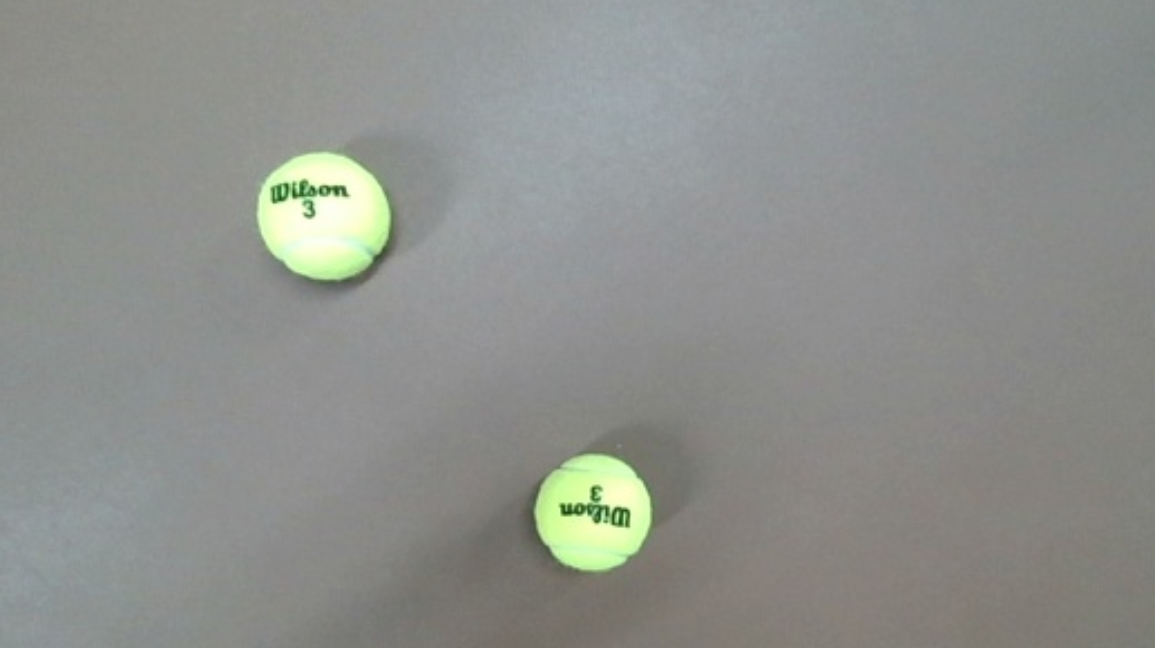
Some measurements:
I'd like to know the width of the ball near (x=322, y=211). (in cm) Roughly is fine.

7 centimetres

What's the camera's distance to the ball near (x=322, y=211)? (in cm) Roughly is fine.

45 centimetres

